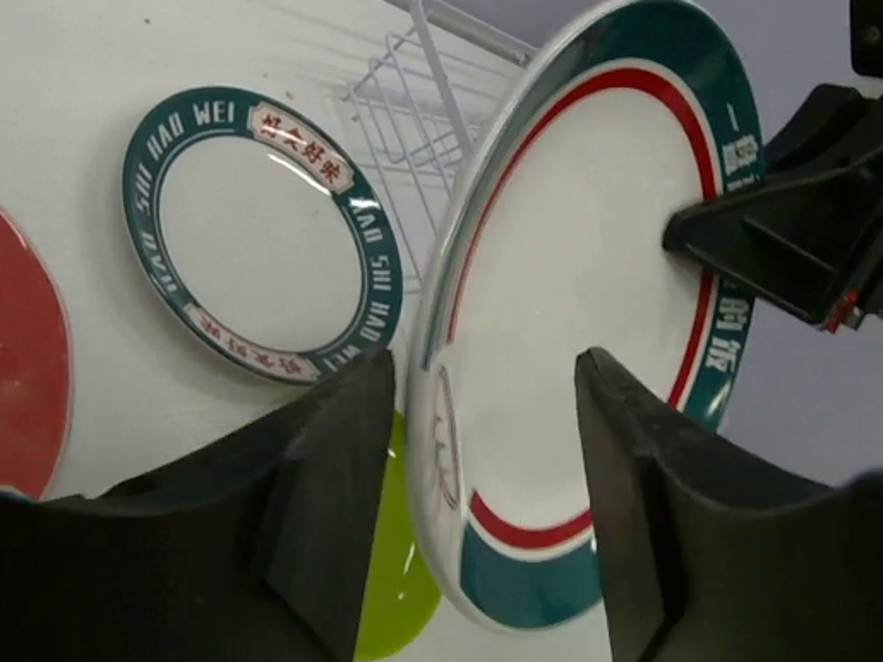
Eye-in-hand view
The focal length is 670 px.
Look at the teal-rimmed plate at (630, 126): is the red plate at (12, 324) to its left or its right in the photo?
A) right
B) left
B)

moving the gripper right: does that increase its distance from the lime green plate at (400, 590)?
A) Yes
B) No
A)

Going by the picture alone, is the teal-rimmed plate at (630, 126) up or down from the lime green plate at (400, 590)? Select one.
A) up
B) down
A)

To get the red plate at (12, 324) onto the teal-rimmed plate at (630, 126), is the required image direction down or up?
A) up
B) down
A)

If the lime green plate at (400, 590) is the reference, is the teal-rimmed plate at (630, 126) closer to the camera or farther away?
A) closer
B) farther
A)

